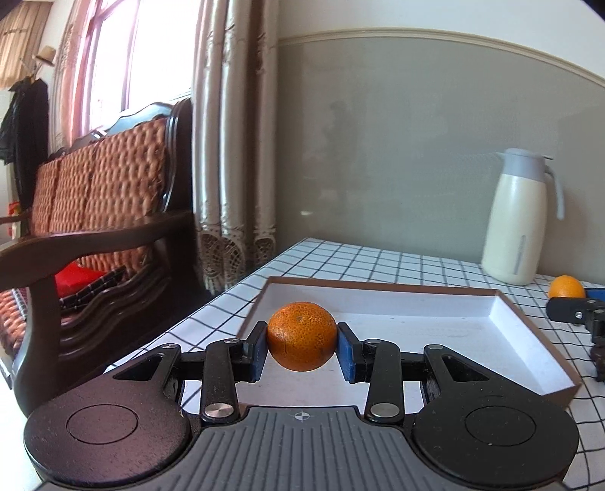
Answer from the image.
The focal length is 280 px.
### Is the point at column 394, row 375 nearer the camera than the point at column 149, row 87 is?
yes

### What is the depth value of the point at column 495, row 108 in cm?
Close to 47.5 centimetres.

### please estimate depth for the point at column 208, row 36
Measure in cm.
Looks like 53.0 centimetres.

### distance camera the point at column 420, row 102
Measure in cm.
I'd say 54.6 centimetres.

